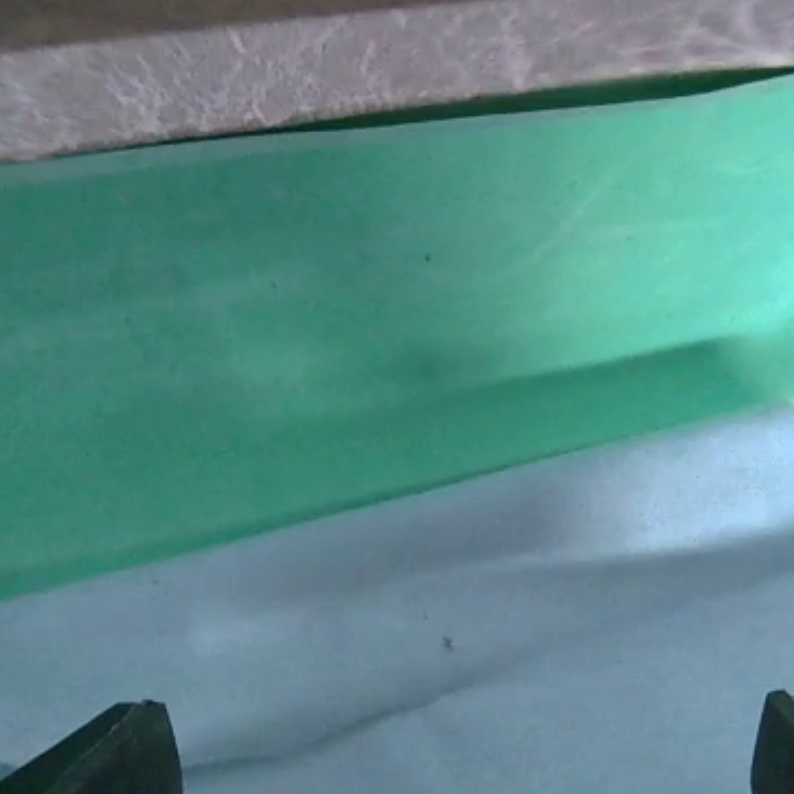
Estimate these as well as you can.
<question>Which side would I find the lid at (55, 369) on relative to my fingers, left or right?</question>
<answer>Left</answer>
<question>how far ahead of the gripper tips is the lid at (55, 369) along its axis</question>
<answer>~3.4 centimeters</answer>
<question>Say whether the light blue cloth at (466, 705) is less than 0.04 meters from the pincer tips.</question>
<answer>Yes</answer>
